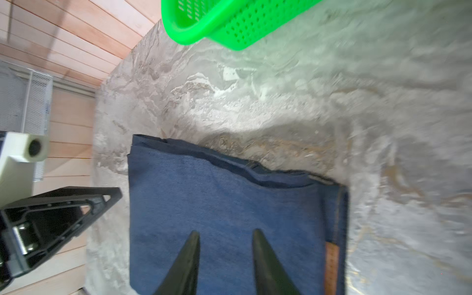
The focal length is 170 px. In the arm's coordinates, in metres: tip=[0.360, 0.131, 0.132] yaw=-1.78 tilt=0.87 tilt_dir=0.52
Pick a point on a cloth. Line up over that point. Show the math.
Cloth: pixel (230, 199)
Going straight down, the gripper lands at: (277, 209)
Gap right in the picture ≈ -0.055 m
Gap up in the picture ≈ 0.005 m
Picture right, in the arm's axes = (cos(yaw), sin(yaw)) = (cos(-1.78), sin(-1.78)) = (-0.208, -0.978)
Picture up, in the arm's axes = (-sin(yaw), cos(yaw)) = (0.978, -0.208)
Move = gap right × picture right + gap up × picture up = -0.055 × (-0.208, -0.978) + 0.005 × (0.978, -0.208) = (0.016, 0.053) m
Goal = tip + move = (0.360, 0.131) + (0.016, 0.053) = (0.376, 0.184) m
Distance to move = √(0.016² + 0.053²) = 0.055 m
Lined up already (within 0.02 m)? 0.055 ≥ 0.02, so no
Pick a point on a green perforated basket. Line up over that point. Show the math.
Green perforated basket: pixel (230, 27)
Going straight down, the gripper lands at: (277, 209)
Gap right in the picture ≈ -0.031 m
Gap up in the picture ≈ 0.180 m
Picture right, in the arm's axes = (cos(yaw), sin(yaw)) = (cos(-1.78), sin(-1.78)) = (-0.208, -0.978)
Picture up, in the arm's axes = (-sin(yaw), cos(yaw)) = (0.978, -0.208)
Move = gap right × picture right + gap up × picture up = -0.031 × (-0.208, -0.978) + 0.180 × (0.978, -0.208) = (0.182, -0.007) m
Goal = tip + move = (0.360, 0.131) + (0.182, -0.007) = (0.542, 0.124) m
Distance to move = √(0.182² + (-0.007)²) = 0.182 m
Lined up already (within 0.02 m)? 0.182 ≥ 0.02, so no
